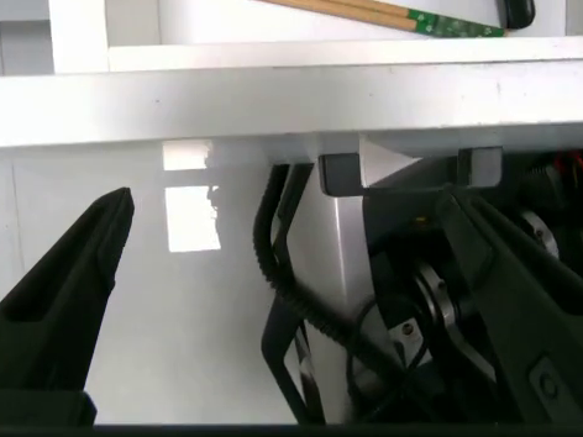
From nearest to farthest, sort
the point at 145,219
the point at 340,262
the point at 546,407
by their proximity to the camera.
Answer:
the point at 546,407
the point at 340,262
the point at 145,219

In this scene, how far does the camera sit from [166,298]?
624mm

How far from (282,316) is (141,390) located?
326 millimetres

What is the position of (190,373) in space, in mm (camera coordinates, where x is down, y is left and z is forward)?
(255, 165, 648)

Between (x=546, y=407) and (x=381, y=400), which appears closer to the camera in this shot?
(x=546, y=407)

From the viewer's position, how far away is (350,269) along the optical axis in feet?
1.374

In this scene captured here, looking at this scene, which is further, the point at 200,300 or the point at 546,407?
the point at 200,300

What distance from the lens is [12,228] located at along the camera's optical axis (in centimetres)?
59.1

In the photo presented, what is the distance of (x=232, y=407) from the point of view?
2.227 feet

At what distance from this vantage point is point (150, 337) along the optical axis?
0.630 metres

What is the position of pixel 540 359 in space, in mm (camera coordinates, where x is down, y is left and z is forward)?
(30, -52, 88)

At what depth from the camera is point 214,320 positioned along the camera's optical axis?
639 millimetres

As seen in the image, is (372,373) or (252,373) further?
(252,373)

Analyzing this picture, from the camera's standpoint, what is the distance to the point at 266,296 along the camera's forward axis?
0.645 m

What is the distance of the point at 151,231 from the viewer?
62.8 centimetres

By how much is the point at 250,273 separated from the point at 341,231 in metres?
0.261

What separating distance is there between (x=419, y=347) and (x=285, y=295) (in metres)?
0.167

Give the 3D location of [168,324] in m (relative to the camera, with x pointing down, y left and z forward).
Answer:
(0.169, 0.197, 0.631)

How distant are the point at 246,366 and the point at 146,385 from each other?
0.167 meters

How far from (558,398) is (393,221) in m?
0.383

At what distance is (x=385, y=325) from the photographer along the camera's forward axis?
17.78 inches

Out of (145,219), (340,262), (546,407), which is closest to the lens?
(546,407)

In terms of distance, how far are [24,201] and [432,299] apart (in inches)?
23.00
